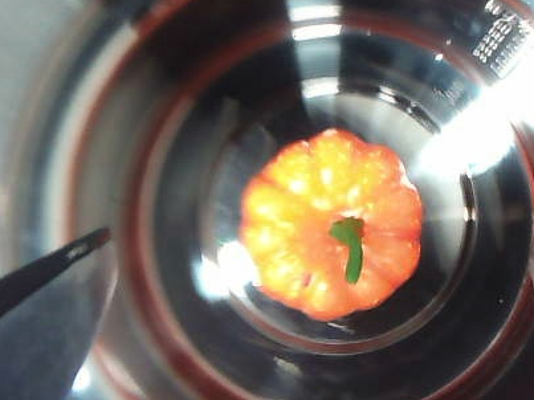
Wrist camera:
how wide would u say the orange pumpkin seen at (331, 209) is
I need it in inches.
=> 2.7 in
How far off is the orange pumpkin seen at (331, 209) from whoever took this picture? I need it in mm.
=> 227 mm
